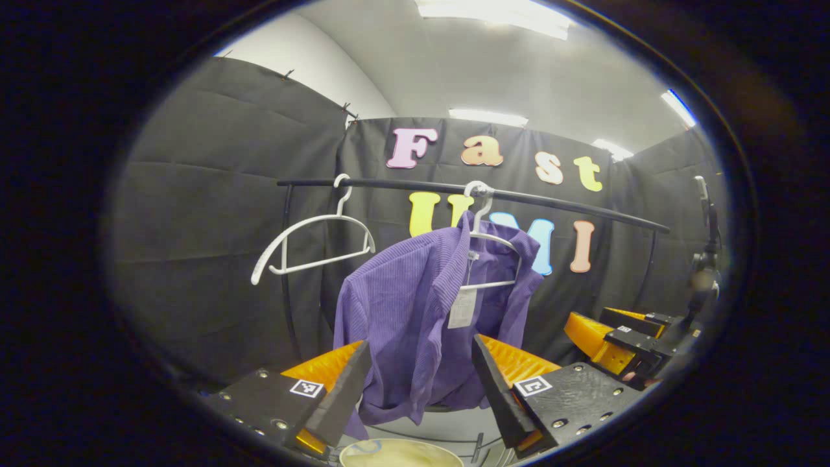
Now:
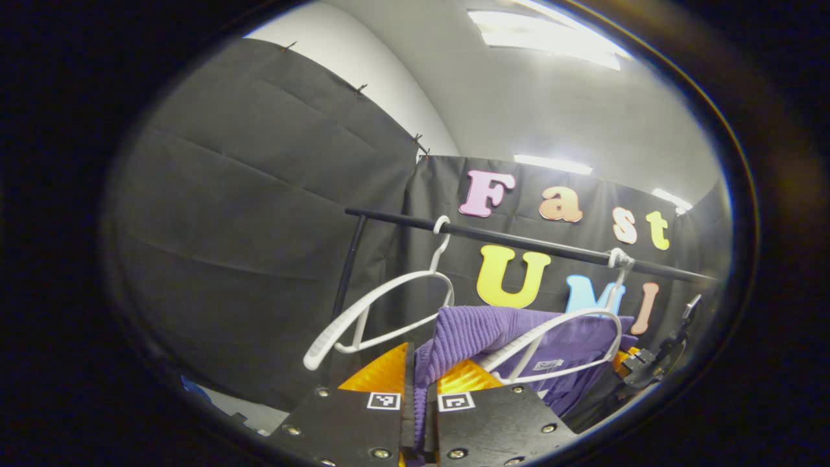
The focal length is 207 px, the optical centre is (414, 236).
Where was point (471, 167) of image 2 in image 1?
[396, 125]
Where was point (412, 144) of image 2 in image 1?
[341, 113]
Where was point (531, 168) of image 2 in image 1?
[453, 122]
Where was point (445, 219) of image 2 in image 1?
[344, 175]
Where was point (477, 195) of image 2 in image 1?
[402, 150]
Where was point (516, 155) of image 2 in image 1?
[448, 112]
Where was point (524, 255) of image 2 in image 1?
[448, 198]
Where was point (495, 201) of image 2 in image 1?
[419, 153]
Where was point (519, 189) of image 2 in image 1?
[442, 141]
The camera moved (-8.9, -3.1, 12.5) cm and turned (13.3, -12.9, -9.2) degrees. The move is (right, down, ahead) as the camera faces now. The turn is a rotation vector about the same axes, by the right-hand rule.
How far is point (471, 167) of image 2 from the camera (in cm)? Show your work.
In image 1: (396, 125)
Lens distortion: too large to triangulate
Depth ≈ 121.4 cm
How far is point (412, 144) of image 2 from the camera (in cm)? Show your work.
In image 1: (341, 113)
Lens distortion: too large to triangulate
Depth ≈ 139.0 cm
